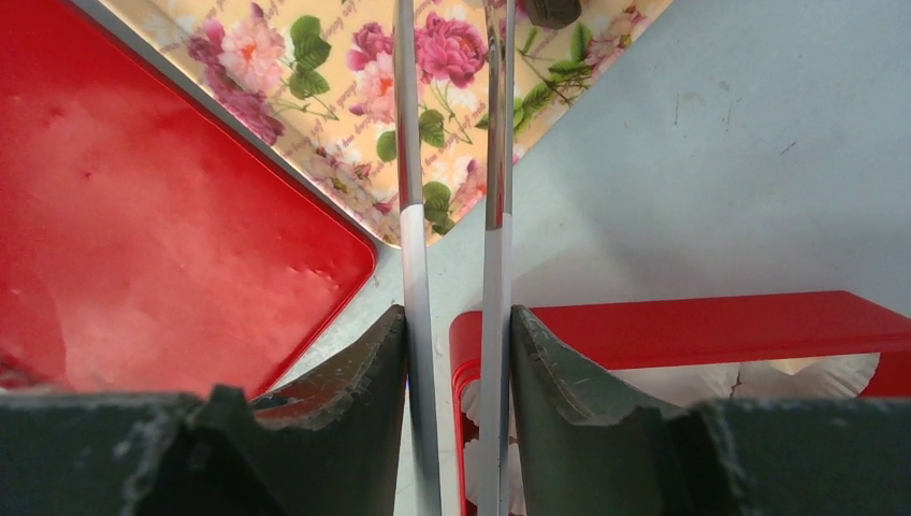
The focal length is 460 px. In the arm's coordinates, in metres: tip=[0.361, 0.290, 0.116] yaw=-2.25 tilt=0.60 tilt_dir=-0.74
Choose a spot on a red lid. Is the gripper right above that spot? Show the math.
Red lid: at (185, 268)
Spot straight below the gripper: (452, 236)
Error right in the picture ≈ -0.145 m
Error up in the picture ≈ -0.014 m
Picture right, in the arm's axes = (cos(yaw), sin(yaw)) = (cos(-2.25), sin(-2.25)) = (-0.628, -0.778)
Picture up, in the arm's axes = (-sin(yaw), cos(yaw)) = (0.778, -0.628)
Move = error right · picture right + error up · picture up = -0.145 · (-0.628, -0.778) + (-0.014) · (0.778, -0.628) = (0.080, 0.122) m
Goal = tip + move = (0.361, 0.290) + (0.080, 0.122) = (0.441, 0.412) m
Length of the move = √(0.080² + 0.122²) = 0.146 m
Lined up (within 0.02 m)? 0.146 ≥ 0.02, so no
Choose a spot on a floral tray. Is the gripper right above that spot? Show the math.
Floral tray: at (289, 59)
Spot straight below the gripper: (452, 236)
Error right in the picture ≈ -0.076 m
Error up in the picture ≈ 0.090 m
Picture right, in the arm's axes = (cos(yaw), sin(yaw)) = (cos(-2.25), sin(-2.25)) = (-0.628, -0.778)
Picture up, in the arm's axes = (-sin(yaw), cos(yaw)) = (0.778, -0.628)
Move = error right · picture right + error up · picture up = -0.076 · (-0.628, -0.778) + 0.090 · (0.778, -0.628) = (0.118, 0.003) m
Goal = tip + move = (0.361, 0.290) + (0.118, 0.003) = (0.479, 0.293) m
Length of the move = √(0.118² + 0.003²) = 0.118 m
Lined up (within 0.02 m)? 0.118 ≥ 0.02, so no
